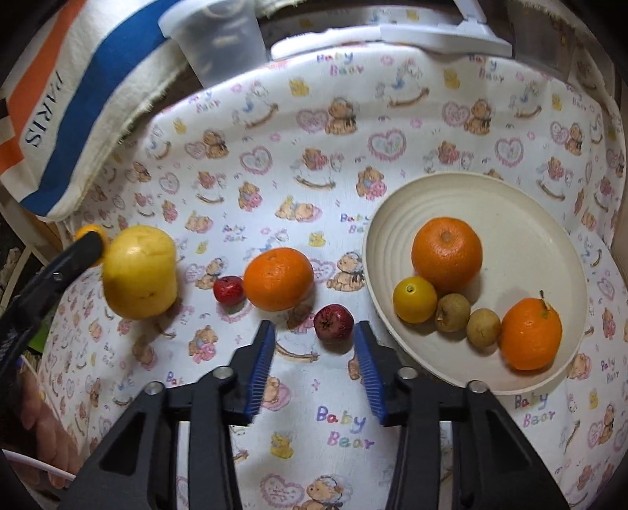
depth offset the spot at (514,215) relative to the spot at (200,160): -7 centimeters
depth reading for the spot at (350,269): 19 centimeters
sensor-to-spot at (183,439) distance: 13 centimeters
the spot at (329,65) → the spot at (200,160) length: 17 centimeters
